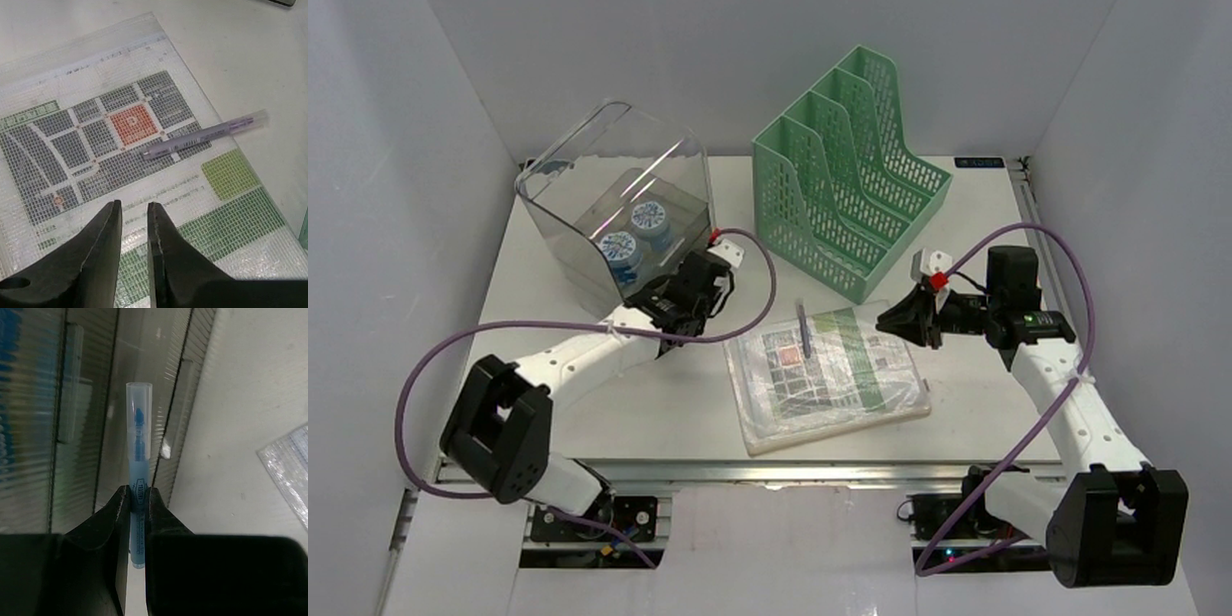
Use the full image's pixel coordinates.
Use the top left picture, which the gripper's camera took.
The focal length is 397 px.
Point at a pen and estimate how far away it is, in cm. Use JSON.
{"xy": [203, 132], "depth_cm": 34.9}
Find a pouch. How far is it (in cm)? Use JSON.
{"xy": [69, 149], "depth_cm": 34.8}
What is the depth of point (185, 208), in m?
0.332
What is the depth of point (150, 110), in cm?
36.8
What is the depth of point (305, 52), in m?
0.405
